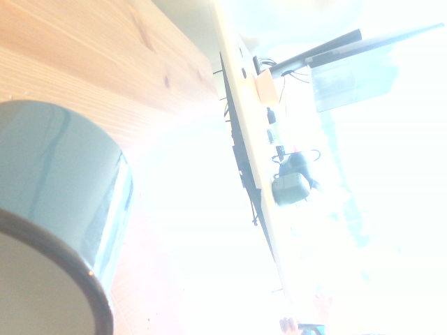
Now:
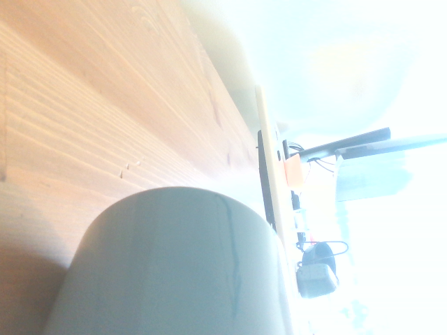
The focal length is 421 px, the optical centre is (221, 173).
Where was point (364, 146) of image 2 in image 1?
[331, 51]
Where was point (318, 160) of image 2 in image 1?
[292, 73]
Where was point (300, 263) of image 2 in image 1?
[277, 175]
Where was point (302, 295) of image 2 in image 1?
[279, 204]
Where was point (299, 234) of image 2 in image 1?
[277, 147]
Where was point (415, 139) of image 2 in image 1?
[382, 37]
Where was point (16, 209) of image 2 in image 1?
out of view
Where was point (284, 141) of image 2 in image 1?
[254, 57]
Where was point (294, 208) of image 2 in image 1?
[271, 124]
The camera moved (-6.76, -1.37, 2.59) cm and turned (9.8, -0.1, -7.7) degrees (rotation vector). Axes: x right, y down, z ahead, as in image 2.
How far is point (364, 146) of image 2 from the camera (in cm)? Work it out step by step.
Same point in image 1: (331, 51)
Lens distortion: small
With the camera's turn undone = (331, 51) rotated by (-9.8, 0.1, 7.7) degrees = (339, 141)
Parallax in x = 339 - 364 = -25 px
Pixels from centre = 339 - 221 = 118 px
Depth = (focal length * move right - pixels from centre * move ahead) / parallax = (421 * (-6.76) - 118 * 2.59) / (-25) = (-2845.96 - 305.62) / (-25) = -3151.58 / (-25) = 126.1 cm
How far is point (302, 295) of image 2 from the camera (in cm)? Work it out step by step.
Same point in image 1: (279, 204)
Lens distortion: small
With the camera's turn undone = (279, 204) rotated by (-9.8, 0.1, 7.7) degrees = (272, 286)
Parallax in x = 272 - 302 = -30 px
Pixels from centre = 272 - 221 = 51 px
Depth = (focal length * move right - pixels from centre * move ahead) / parallax = (421 * (-6.76) - 51 * 2.59) / (-30) = (-2845.96 - 132.09) / (-30) = -2978.05 / (-30) = 99.3 cm
